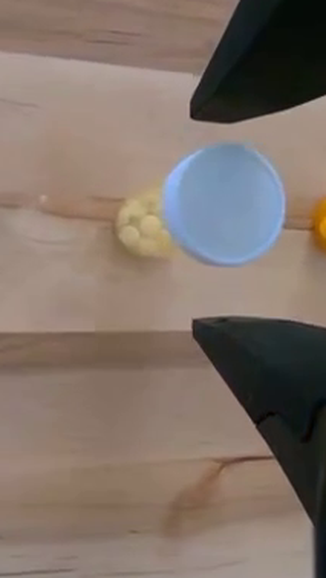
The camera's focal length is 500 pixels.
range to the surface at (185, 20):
6.5 inches
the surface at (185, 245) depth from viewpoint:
4.2 inches
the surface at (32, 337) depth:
6.1 inches
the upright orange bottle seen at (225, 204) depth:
4.2 inches
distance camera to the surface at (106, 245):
6.3 inches
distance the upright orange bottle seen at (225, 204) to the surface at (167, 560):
5.1 inches
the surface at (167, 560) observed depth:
6.8 inches
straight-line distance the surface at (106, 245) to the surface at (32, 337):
1.5 inches
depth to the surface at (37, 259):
6.0 inches
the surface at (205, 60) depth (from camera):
6.6 inches
